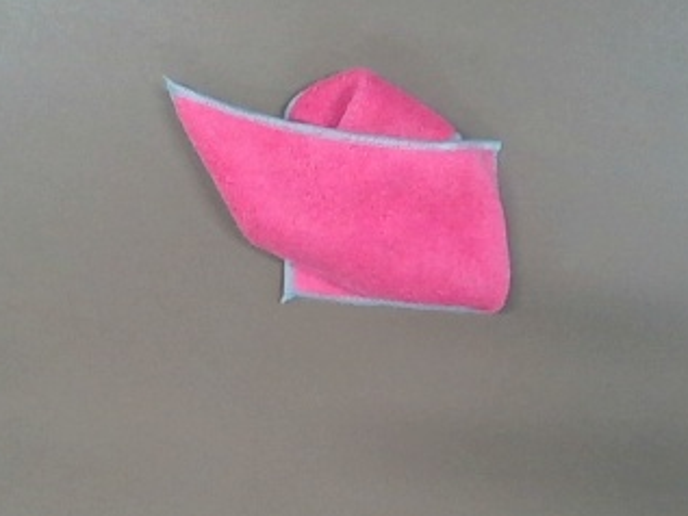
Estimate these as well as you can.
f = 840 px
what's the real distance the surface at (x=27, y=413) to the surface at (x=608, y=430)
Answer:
Looks like 0.384m.
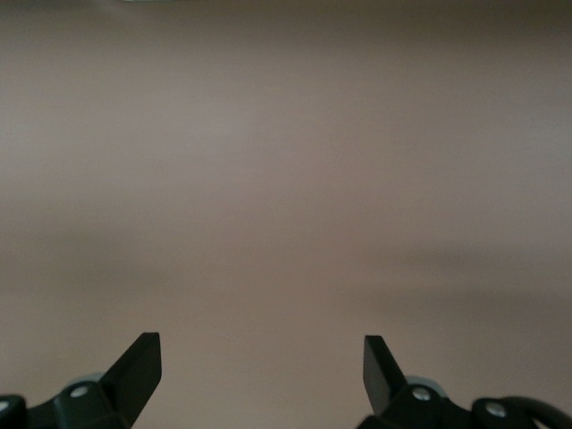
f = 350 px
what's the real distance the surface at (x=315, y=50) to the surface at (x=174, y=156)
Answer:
Looks like 0.289m.
